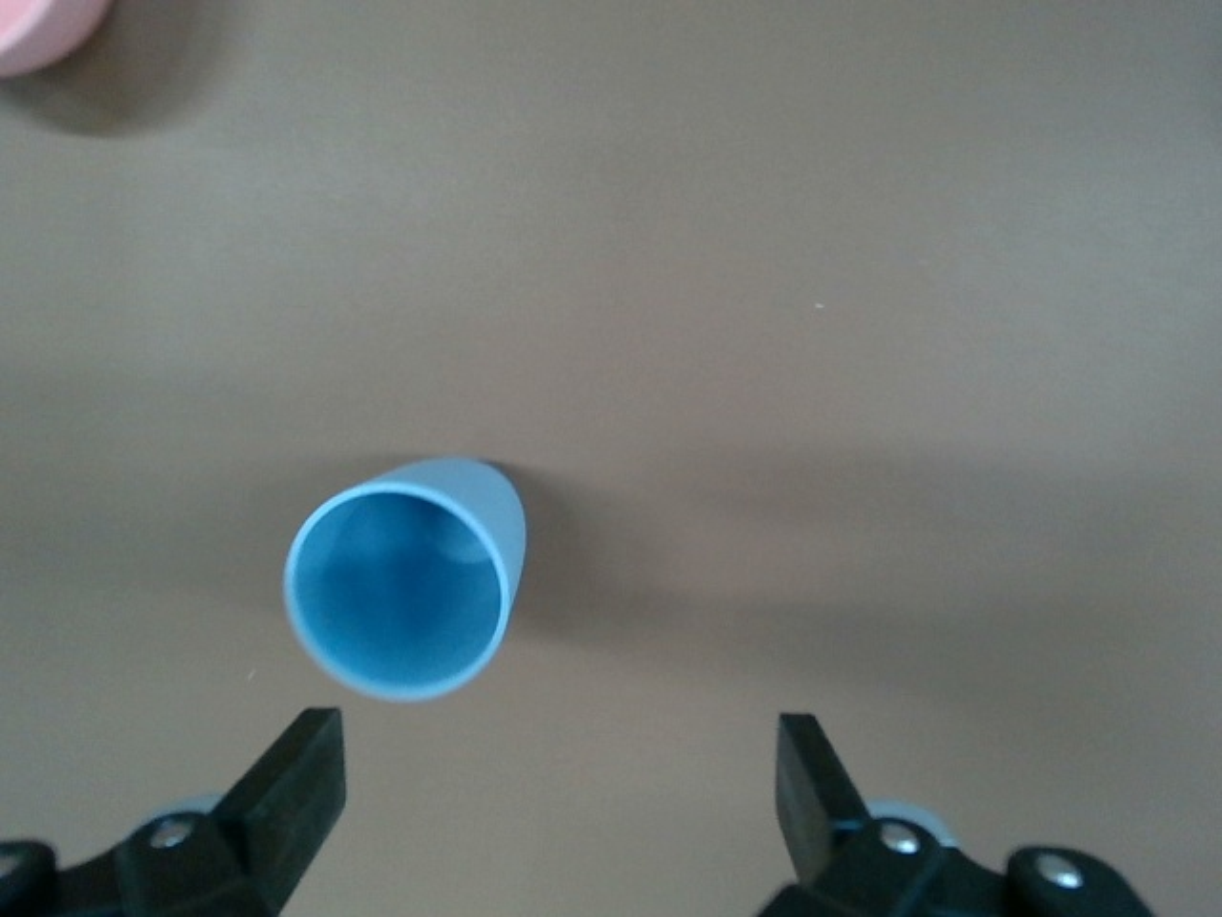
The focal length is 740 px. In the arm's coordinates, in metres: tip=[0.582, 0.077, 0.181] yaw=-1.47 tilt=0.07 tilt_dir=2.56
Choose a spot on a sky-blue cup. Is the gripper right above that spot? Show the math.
Sky-blue cup: at (405, 564)
Where the gripper would land: (606, 518)
Offset right in the image ≈ -0.091 m
Offset up in the image ≈ -0.016 m
Image right, in the arm's axes = (cos(yaw), sin(yaw)) = (cos(-1.47), sin(-1.47)) = (0.101, -0.995)
Image up, in the arm's axes = (-sin(yaw), cos(yaw)) = (0.995, 0.101)
Move = offset right × image right + offset up × image up = -0.091 × (0.101, -0.995) + (-0.016) × (0.995, 0.101) = (-0.025, 0.089) m
Goal = tip + move = (0.582, 0.077) + (-0.025, 0.089) = (0.557, 0.166) m
Length of the move = √((-0.025)² + 0.089²) = 0.092 m
Lined up (within 0.02 m)? 0.092 ≥ 0.02, so no
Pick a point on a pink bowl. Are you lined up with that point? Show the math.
Pink bowl: at (44, 42)
Where the gripper would land: (606, 518)
Offset right in the image ≈ -0.213 m
Offset up in the image ≈ 0.200 m
Image right, in the arm's axes = (cos(yaw), sin(yaw)) = (cos(-1.47), sin(-1.47)) = (0.101, -0.995)
Image up, in the arm's axes = (-sin(yaw), cos(yaw)) = (0.995, 0.101)
Move = offset right × image right + offset up × image up = -0.213 × (0.101, -0.995) + 0.200 × (0.995, 0.101) = (0.177, 0.232) m
Goal = tip + move = (0.582, 0.077) + (0.177, 0.232) = (0.759, 0.309) m
Length of the move = √(0.177² + 0.232²) = 0.292 m
Lined up (within 0.02 m)? 0.292 ≥ 0.02, so no
